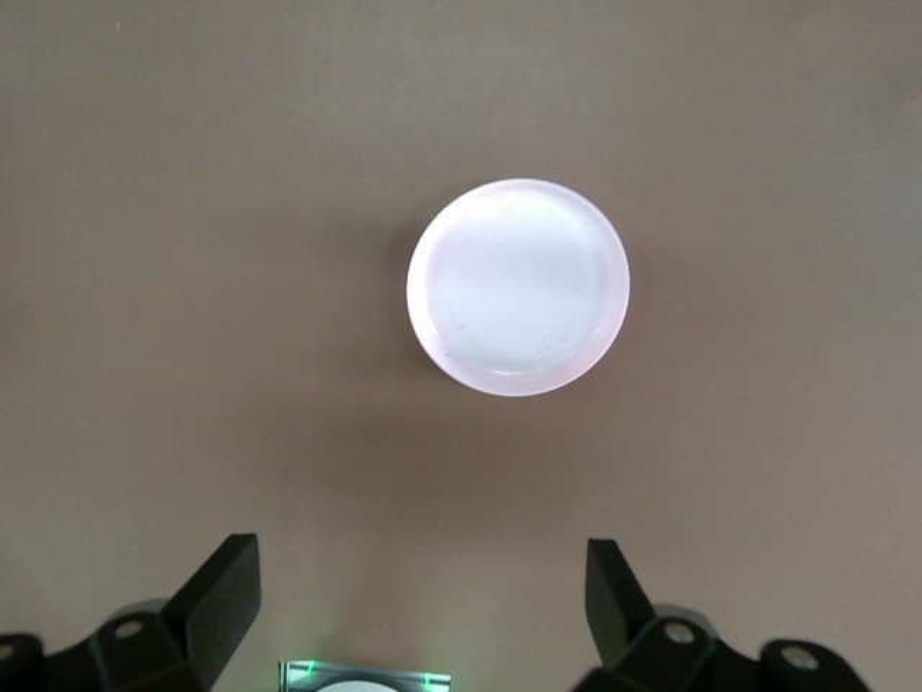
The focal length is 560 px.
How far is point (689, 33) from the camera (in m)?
0.414
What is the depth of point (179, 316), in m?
0.488
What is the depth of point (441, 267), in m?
0.472
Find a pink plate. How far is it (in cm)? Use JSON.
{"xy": [519, 284], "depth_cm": 47.9}
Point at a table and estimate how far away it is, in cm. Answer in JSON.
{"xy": [418, 555], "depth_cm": 57.1}
